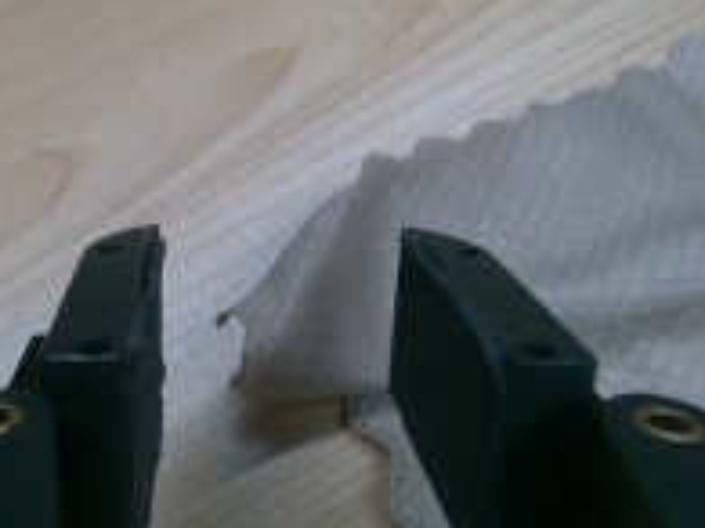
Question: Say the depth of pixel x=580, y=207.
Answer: 6.0 in

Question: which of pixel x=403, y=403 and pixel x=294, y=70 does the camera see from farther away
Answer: Pixel x=294, y=70

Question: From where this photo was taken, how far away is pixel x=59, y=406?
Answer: 2.8 in

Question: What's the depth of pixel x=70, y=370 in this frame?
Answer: 2.8 in

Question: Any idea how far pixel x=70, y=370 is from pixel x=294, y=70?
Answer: 4.1 in

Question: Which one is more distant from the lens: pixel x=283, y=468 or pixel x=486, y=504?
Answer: Pixel x=283, y=468

